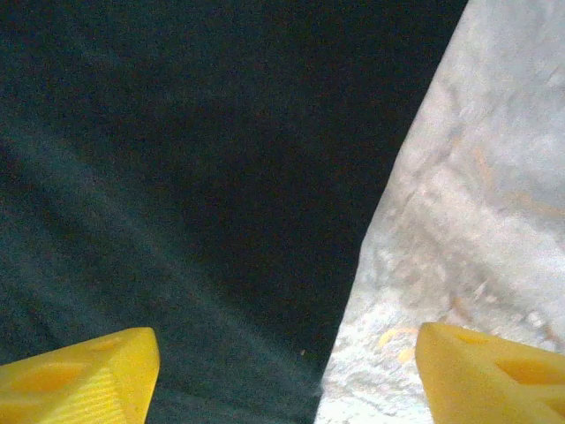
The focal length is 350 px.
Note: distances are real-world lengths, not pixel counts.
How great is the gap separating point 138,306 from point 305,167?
0.269ft

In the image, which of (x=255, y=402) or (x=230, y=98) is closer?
(x=230, y=98)

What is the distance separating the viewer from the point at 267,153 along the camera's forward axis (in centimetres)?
10.7

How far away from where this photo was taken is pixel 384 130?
10.1 cm

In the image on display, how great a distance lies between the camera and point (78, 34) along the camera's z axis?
0.11 metres

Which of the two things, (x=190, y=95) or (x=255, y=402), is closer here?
(x=190, y=95)

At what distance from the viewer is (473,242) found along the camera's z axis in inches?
4.20

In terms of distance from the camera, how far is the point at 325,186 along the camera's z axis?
4.25 inches

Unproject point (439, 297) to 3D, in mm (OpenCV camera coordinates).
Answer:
(51, 28, 113)

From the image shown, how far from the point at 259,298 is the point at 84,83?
9.2 centimetres

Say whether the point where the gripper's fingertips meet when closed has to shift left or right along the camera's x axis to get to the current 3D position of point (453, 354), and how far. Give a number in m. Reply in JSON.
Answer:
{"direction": "right", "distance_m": 0.036}

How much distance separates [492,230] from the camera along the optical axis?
0.345 ft

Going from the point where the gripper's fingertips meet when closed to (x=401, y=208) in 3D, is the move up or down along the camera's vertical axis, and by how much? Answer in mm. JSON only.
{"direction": "up", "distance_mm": 37}

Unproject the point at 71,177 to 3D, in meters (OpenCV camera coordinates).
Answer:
(-0.074, -0.012, 0.120)

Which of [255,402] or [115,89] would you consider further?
[255,402]

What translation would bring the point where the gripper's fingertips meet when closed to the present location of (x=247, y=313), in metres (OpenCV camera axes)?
(-0.014, 0.001, 0.030)

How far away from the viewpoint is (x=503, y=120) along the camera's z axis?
0.10m

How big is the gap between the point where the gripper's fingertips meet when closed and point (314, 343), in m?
0.03

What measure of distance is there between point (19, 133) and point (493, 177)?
0.507 feet

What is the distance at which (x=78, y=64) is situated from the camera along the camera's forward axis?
110mm

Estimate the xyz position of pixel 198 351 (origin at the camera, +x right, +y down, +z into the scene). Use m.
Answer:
(-0.033, 0.053, 0.131)

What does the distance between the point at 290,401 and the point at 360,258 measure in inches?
2.58

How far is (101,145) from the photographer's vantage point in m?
0.12

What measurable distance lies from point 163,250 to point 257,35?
0.251 ft

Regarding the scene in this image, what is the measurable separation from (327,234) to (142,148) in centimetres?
6.7
